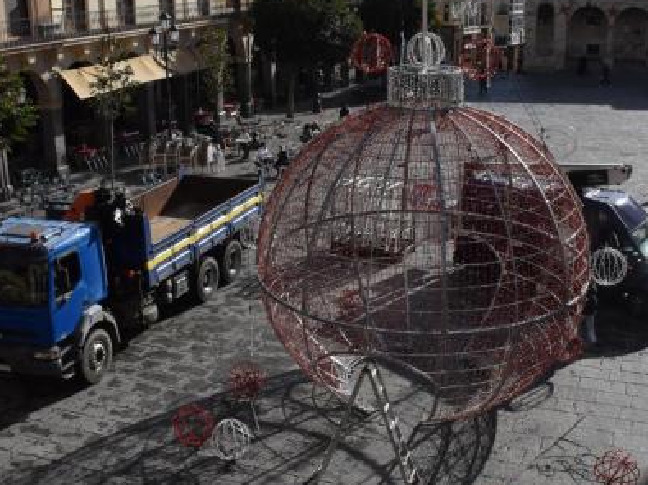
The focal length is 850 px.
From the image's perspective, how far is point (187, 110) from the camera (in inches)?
1392

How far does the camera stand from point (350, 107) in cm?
4047

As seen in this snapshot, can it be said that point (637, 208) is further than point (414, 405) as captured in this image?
Yes

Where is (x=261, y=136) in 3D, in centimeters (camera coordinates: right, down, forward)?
(-240, -408, 3283)

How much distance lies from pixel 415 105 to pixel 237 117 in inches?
1051

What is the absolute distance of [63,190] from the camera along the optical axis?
80.7 feet

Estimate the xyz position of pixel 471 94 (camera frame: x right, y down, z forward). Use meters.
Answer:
(7.52, -7.57, 43.22)

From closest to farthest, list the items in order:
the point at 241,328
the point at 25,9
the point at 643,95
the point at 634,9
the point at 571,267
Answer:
the point at 571,267 → the point at 241,328 → the point at 25,9 → the point at 643,95 → the point at 634,9

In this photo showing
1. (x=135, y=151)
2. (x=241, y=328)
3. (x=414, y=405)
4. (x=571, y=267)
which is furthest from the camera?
(x=135, y=151)

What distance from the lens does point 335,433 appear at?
11650mm

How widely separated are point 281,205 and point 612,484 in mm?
5445

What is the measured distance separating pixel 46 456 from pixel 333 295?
15.1 ft

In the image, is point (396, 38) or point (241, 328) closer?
point (241, 328)

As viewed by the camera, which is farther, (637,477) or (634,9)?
(634,9)

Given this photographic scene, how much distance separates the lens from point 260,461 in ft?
37.9

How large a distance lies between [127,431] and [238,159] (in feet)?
58.8

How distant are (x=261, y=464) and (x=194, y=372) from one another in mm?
3144

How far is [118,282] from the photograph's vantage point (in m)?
14.8

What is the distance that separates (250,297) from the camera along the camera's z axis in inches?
689

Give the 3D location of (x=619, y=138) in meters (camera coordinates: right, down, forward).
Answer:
(11.16, -3.94, 31.97)

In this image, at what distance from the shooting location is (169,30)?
2497 cm

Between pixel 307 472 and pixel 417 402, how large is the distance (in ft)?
8.00

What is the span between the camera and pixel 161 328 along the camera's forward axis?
16.0 metres
